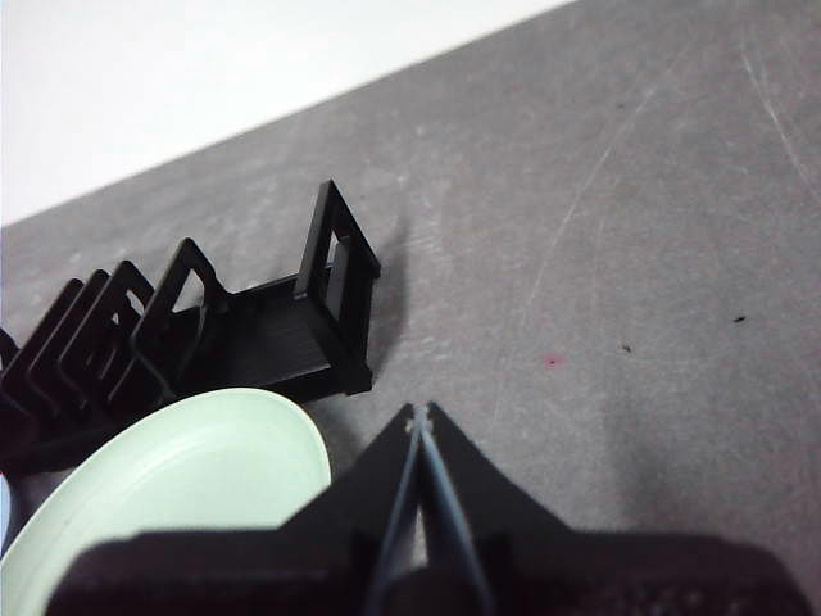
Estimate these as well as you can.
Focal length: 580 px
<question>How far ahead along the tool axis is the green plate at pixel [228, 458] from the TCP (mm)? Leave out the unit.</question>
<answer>163</answer>
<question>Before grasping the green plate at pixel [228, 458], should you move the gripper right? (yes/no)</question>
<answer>no</answer>
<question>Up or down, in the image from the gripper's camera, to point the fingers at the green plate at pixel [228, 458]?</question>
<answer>down</answer>
